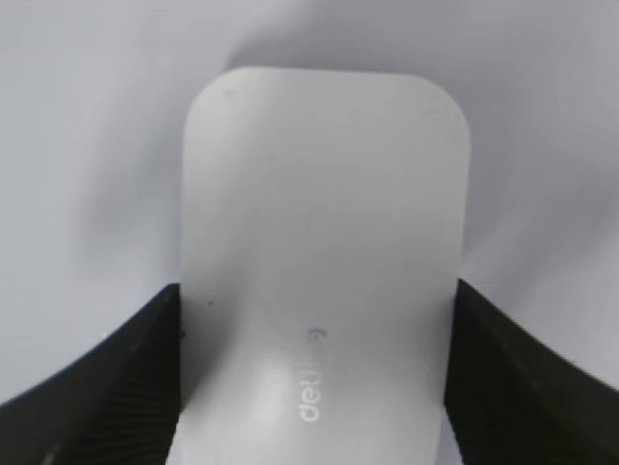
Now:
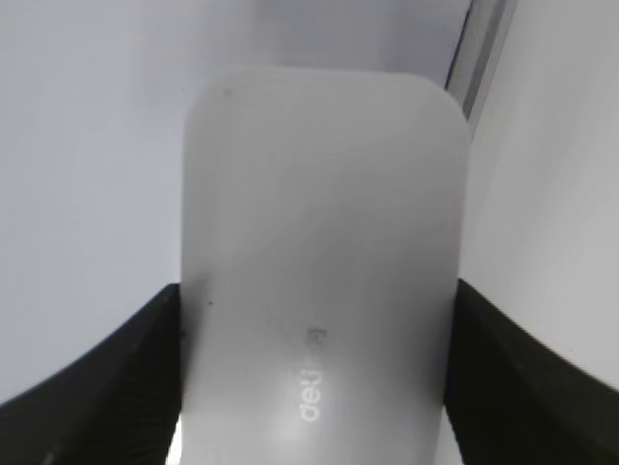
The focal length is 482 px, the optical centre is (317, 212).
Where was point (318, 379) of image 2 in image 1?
moved
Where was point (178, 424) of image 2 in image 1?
moved
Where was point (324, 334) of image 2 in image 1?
moved
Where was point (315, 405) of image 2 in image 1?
moved
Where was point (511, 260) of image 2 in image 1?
out of view
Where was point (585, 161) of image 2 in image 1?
out of view
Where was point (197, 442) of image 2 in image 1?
moved
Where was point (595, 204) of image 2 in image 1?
out of view
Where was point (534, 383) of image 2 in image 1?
on the gripper
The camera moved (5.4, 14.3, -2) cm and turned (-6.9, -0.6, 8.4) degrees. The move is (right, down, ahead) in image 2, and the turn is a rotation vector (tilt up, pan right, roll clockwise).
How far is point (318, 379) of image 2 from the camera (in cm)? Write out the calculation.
Match in image 1: it moved, so can't triangulate
Depth ≈ 10.6 cm
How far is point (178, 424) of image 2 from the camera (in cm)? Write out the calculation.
Match in image 1: it moved, so can't triangulate
Depth ≈ 10.7 cm
